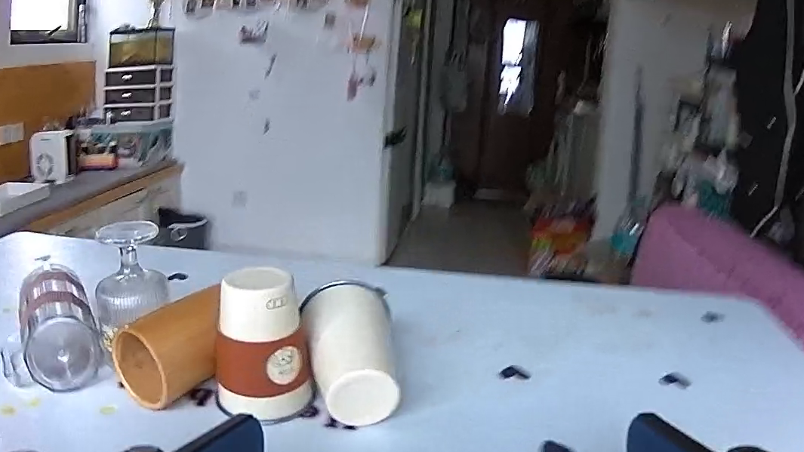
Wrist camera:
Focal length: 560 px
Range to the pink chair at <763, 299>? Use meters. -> Roughly 0.745 meters.
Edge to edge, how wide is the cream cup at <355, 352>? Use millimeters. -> Around 66 millimeters, I'd say.
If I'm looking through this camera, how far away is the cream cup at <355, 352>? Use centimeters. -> I'd estimate 40.5 centimeters.
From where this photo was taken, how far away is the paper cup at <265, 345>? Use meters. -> I'd estimate 0.389 meters.
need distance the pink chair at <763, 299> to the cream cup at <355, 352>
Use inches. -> I'd say 25.0 inches.
